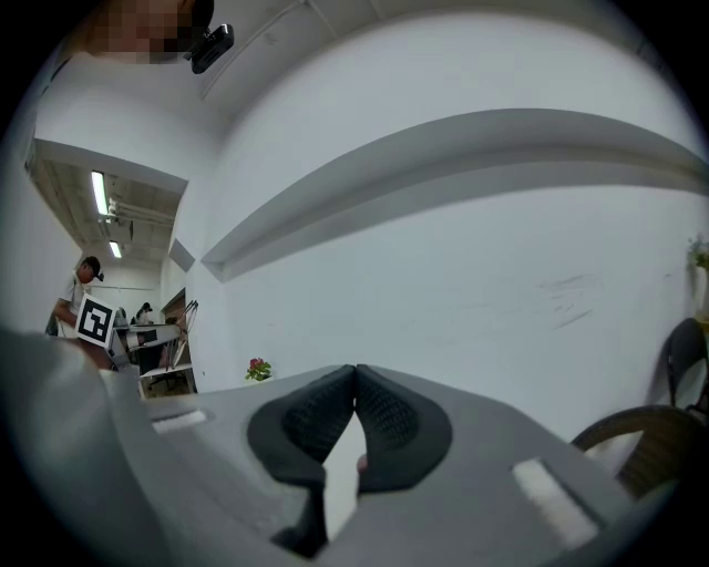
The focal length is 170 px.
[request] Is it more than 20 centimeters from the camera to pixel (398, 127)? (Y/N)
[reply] Y.
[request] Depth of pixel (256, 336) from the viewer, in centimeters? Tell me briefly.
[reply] Relative to the camera, pixel (256, 336) sits at a depth of 76.8 centimeters.
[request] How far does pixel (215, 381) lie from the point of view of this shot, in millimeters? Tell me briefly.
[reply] Pixel (215, 381) lies at roughly 820 millimeters from the camera.
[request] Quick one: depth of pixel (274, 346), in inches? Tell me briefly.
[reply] Pixel (274, 346) lies at roughly 27.5 inches from the camera.
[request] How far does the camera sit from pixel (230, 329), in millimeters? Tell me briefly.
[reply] Pixel (230, 329) has a depth from the camera of 911 millimeters.
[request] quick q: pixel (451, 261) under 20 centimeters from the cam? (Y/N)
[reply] N.
